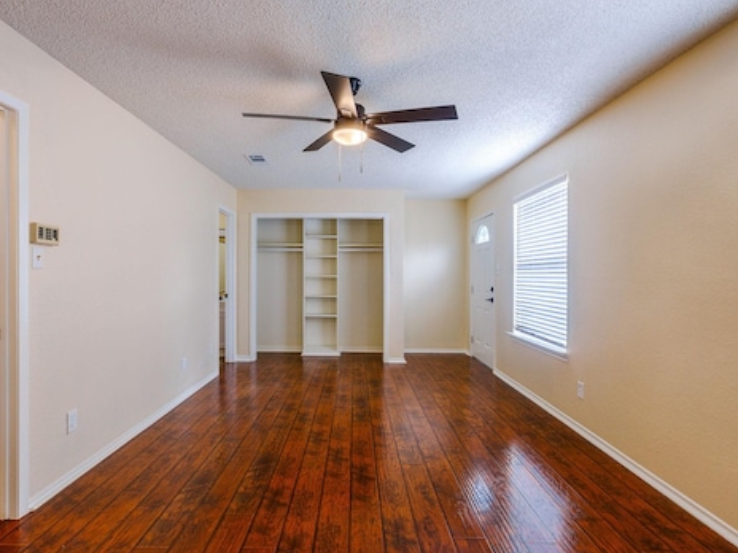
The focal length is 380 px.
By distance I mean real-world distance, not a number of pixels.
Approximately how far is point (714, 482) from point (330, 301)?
4746 millimetres

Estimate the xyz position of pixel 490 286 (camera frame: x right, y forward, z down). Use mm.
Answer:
(1622, 5227, 140)

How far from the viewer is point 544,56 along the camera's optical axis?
6.97 feet

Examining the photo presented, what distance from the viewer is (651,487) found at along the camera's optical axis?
2.30 metres

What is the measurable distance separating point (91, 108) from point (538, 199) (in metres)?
3.80

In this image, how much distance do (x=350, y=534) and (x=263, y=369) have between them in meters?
3.41

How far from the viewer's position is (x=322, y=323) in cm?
601

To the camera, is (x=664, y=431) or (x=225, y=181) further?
(x=225, y=181)

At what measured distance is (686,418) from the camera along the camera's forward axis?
211cm

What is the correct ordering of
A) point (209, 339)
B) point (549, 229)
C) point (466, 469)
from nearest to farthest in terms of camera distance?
point (466, 469), point (549, 229), point (209, 339)

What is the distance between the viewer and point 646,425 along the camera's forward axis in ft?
7.81

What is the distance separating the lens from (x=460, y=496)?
2.16 metres

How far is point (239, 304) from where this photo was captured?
5.31 meters

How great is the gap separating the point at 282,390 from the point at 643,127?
378cm

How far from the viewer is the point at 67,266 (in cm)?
211

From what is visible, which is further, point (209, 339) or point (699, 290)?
point (209, 339)

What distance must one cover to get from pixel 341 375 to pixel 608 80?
3837 millimetres

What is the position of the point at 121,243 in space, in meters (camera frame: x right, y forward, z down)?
(-1.81, 2.61, -0.24)

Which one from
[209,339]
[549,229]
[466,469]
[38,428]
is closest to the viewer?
[38,428]

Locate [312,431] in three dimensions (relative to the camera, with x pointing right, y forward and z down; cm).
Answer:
(-47, 298, 124)

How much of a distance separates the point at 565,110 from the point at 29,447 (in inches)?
155

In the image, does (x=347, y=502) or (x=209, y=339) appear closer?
(x=347, y=502)

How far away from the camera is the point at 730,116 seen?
187 centimetres
